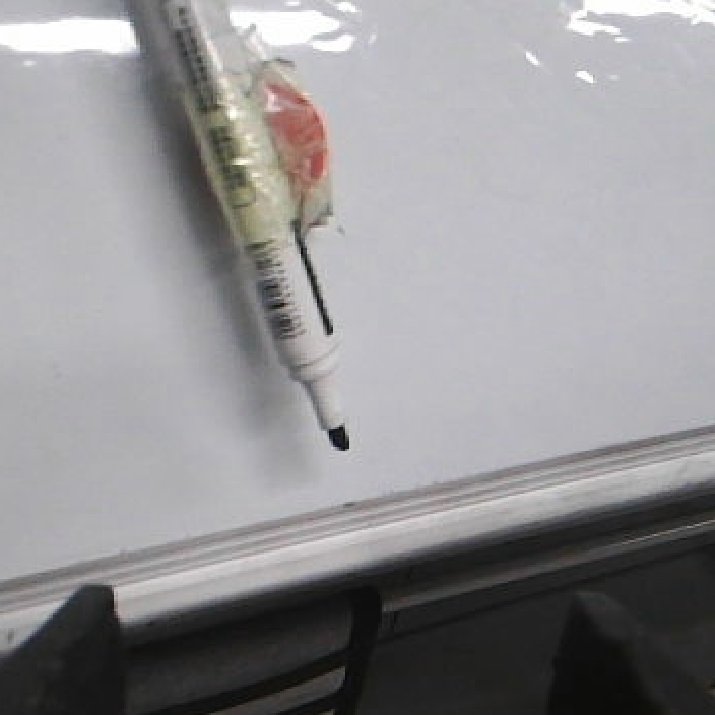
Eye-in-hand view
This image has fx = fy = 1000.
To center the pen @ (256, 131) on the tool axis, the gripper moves 2 cm left and 4 cm up.
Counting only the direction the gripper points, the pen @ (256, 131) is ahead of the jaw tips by 13 cm.
